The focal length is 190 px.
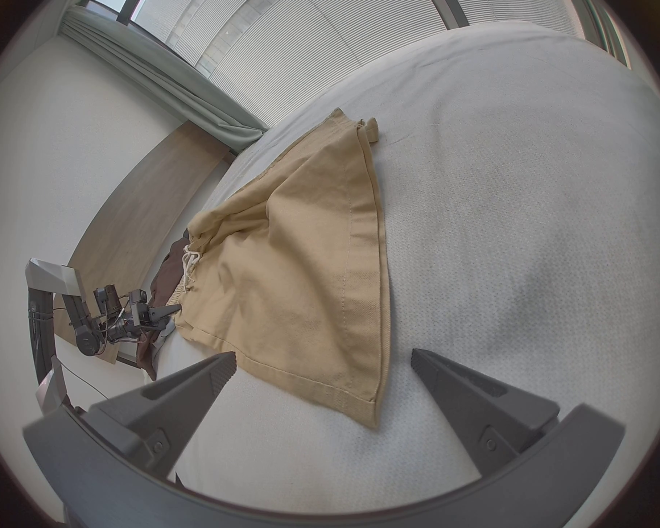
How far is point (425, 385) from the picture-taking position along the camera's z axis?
69 mm

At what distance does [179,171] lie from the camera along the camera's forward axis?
85.3cm

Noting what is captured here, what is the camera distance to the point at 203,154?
3.219 ft

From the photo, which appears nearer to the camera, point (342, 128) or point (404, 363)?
point (404, 363)

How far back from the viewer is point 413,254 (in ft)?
0.34

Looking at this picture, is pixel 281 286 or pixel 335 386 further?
pixel 281 286

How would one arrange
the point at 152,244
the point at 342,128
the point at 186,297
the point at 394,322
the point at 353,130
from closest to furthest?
the point at 394,322 < the point at 353,130 < the point at 342,128 < the point at 186,297 < the point at 152,244

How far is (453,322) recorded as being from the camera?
77mm

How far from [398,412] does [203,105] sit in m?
1.52

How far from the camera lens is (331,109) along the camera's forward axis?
38.4cm

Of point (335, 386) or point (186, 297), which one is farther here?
point (186, 297)

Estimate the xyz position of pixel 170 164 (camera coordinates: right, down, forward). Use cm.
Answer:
(-93.9, -59.1, 80.6)

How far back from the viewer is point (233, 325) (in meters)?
0.18

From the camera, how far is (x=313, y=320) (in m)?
0.12

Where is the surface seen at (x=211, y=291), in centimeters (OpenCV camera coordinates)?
(-17.5, 4.2, 24.7)

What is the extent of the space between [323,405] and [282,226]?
5.21 inches

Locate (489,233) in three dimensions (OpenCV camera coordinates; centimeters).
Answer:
(8.5, -1.6, 8.1)

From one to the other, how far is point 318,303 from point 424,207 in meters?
0.10

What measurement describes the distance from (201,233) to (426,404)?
0.40m

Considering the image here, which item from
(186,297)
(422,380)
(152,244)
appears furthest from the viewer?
(152,244)

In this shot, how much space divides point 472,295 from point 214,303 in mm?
264

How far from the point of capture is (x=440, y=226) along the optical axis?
10.2cm

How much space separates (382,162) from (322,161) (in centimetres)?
6.0
